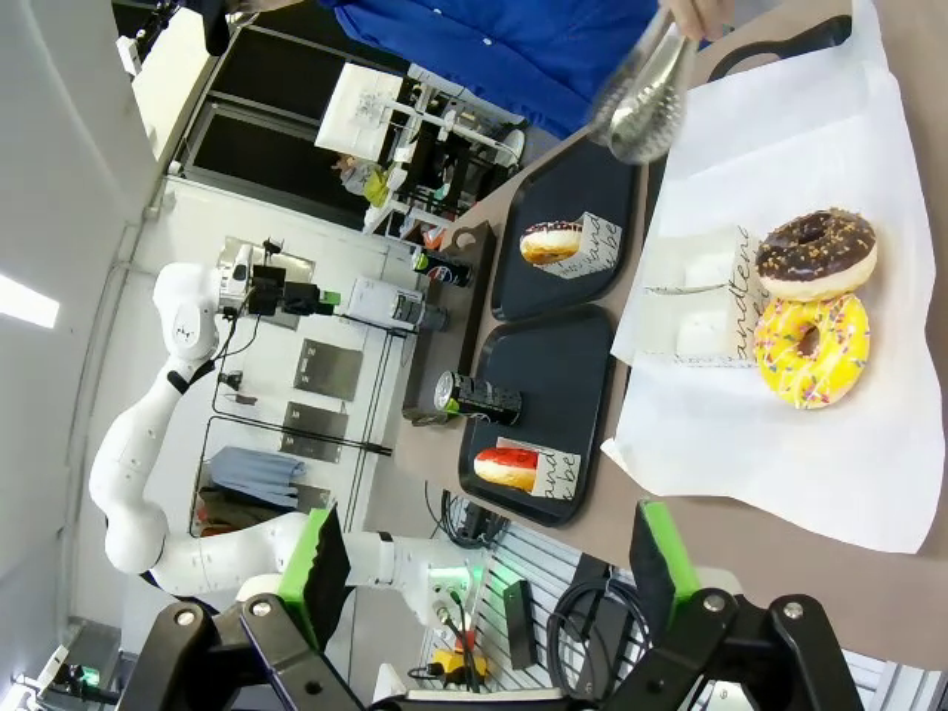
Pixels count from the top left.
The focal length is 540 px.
Question: How long does the can @ column 465, row 396 measure from end to end? Give it in mm.
Answer: About 121 millimetres

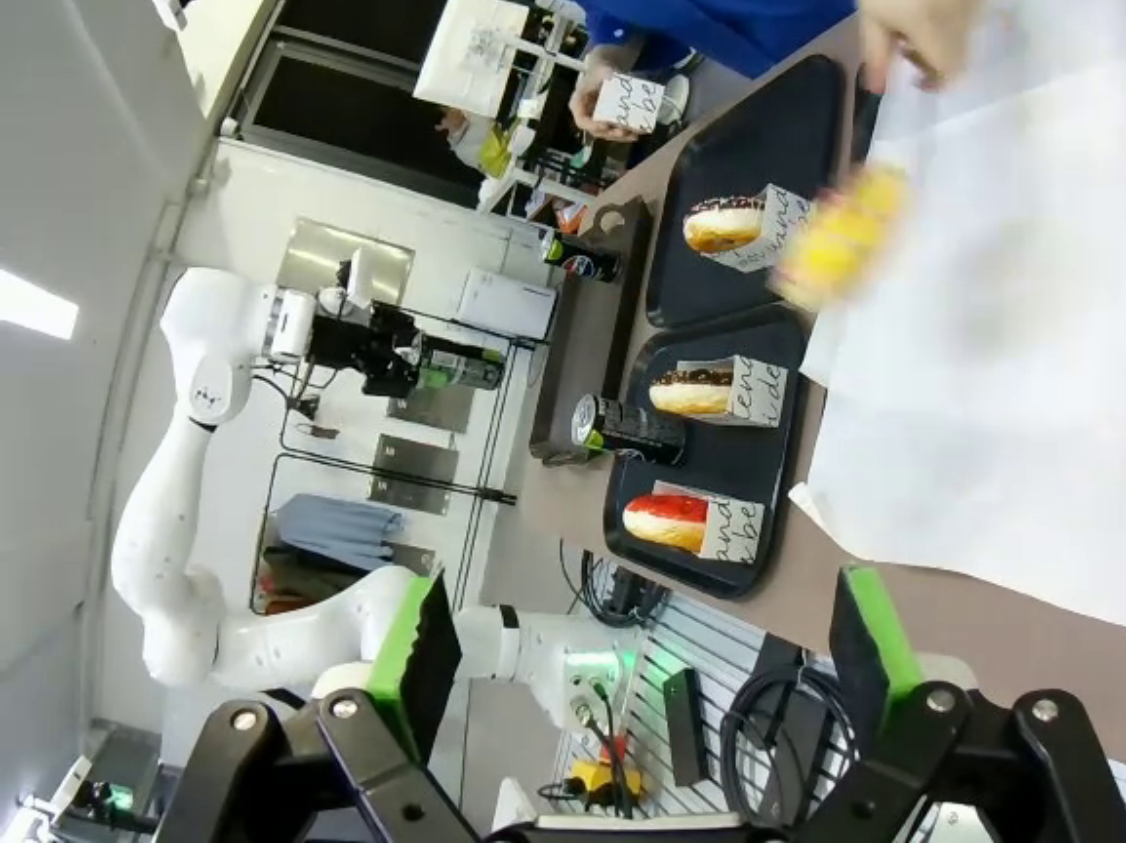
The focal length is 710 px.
Question: How long does the black can @ column 609, row 424 measure from end to end? Give it in mm.
Answer: About 120 millimetres

